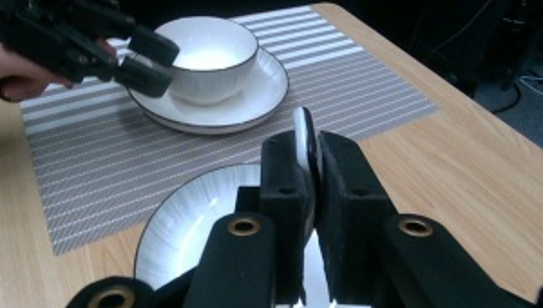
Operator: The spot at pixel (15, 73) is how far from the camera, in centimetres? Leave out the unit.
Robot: 28.0
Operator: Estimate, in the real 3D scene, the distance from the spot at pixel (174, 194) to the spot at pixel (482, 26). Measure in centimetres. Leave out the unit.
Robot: 143.6
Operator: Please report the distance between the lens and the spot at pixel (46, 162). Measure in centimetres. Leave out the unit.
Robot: 36.5
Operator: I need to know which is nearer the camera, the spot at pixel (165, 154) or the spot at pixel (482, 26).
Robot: spot at pixel (165, 154)
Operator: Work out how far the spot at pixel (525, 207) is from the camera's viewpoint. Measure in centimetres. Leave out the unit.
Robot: 39.2
